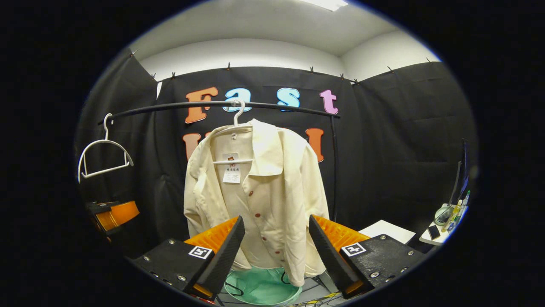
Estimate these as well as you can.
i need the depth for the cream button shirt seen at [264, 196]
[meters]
Approximately 0.350 metres.
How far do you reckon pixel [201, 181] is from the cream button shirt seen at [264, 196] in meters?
Approximately 0.186 metres.
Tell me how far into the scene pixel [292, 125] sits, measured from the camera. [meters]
Approximately 1.115 metres.
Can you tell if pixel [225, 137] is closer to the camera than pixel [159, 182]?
Yes.
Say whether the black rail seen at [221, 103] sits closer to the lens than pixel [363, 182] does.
Yes.
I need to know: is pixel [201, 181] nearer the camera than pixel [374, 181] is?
Yes.
